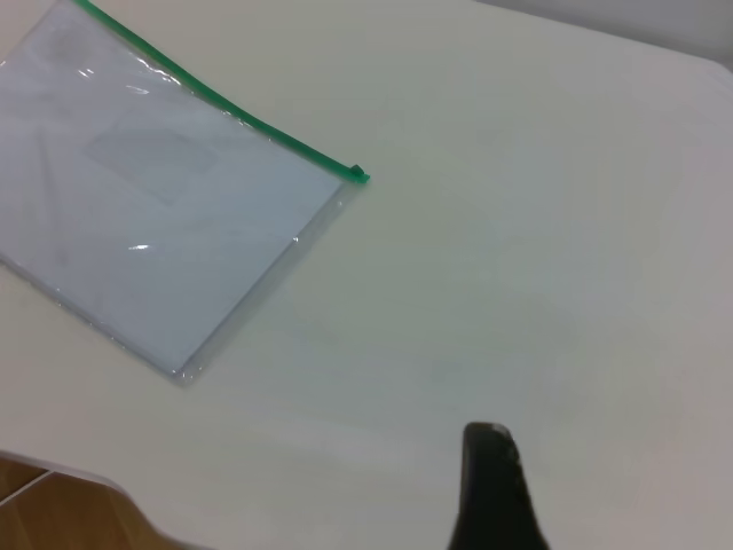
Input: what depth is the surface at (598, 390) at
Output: 512 mm
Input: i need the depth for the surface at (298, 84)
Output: 639 mm
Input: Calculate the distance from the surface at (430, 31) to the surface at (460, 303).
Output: 308 mm
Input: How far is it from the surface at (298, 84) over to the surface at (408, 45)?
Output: 122 mm
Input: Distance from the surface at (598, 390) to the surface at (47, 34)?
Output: 561 mm
